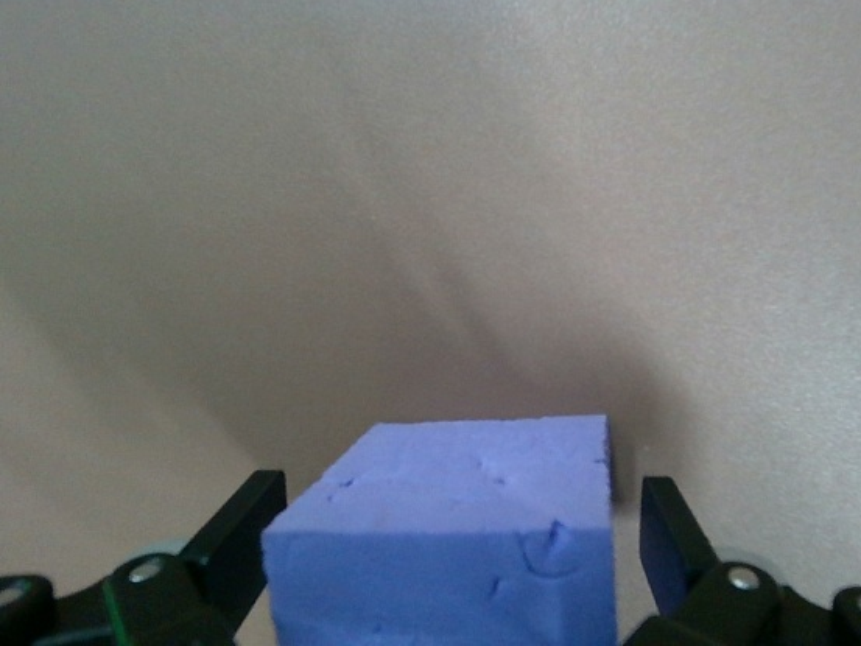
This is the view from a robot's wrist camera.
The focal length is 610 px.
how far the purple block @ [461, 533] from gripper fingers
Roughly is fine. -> 7 centimetres away.
